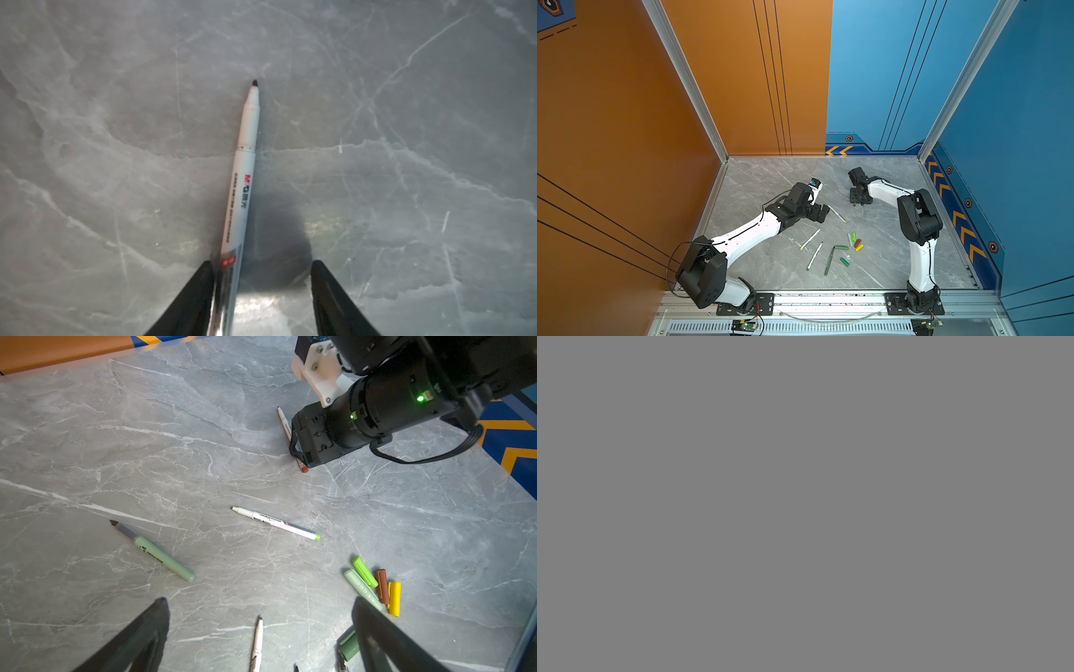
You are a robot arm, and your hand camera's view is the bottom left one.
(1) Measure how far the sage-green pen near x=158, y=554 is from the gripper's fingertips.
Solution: 17.5cm
